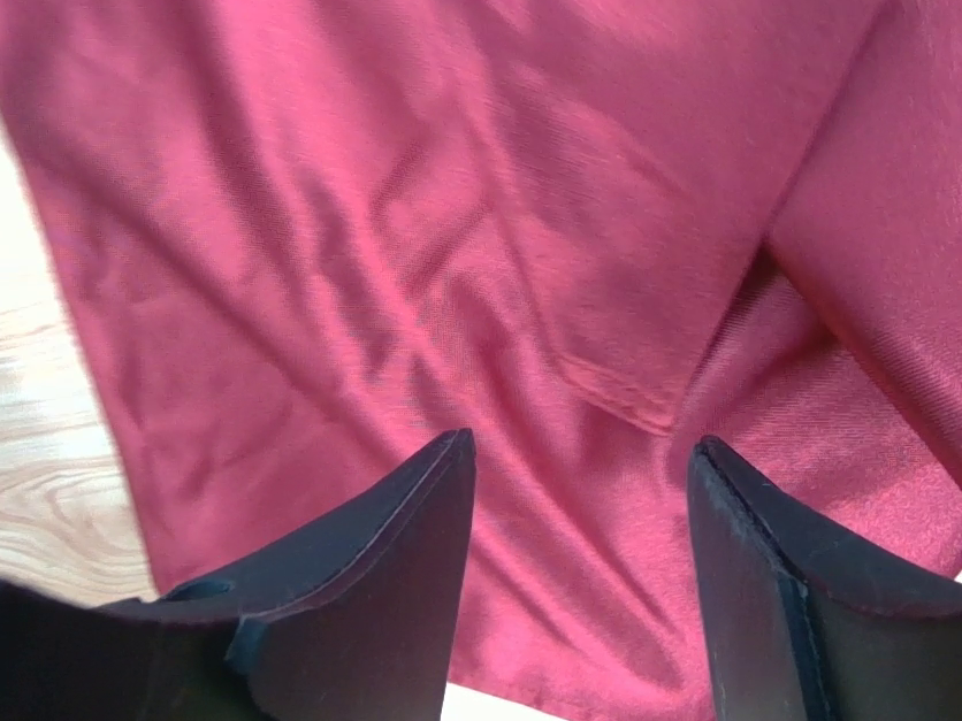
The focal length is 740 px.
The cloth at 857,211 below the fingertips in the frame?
No.

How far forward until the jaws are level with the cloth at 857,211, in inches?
Around 1.8 in.

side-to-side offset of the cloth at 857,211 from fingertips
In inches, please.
2.4 in right.

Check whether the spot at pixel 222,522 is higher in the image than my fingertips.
No.

